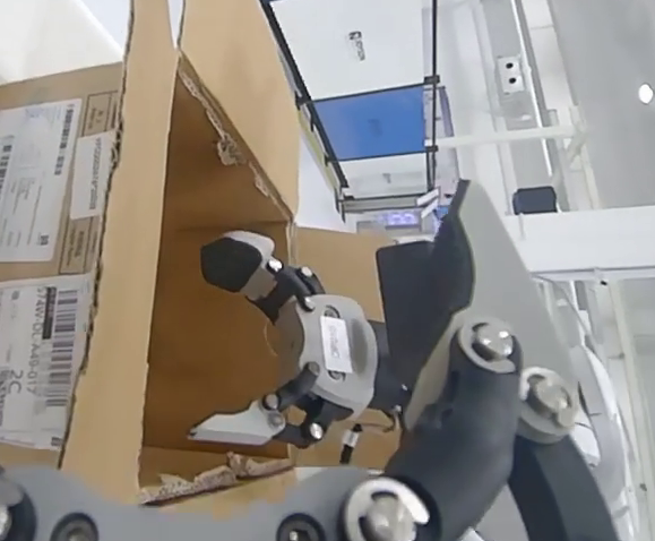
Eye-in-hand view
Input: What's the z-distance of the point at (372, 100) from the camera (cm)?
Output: 425.8 cm
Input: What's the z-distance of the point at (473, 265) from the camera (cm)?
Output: 10.7 cm
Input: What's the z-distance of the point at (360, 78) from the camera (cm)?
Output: 406.1 cm
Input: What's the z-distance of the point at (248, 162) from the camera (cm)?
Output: 43.2 cm
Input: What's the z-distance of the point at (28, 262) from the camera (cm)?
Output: 27.5 cm
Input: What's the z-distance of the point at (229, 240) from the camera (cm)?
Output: 36.0 cm
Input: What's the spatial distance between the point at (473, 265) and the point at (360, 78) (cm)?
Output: 421.1 cm
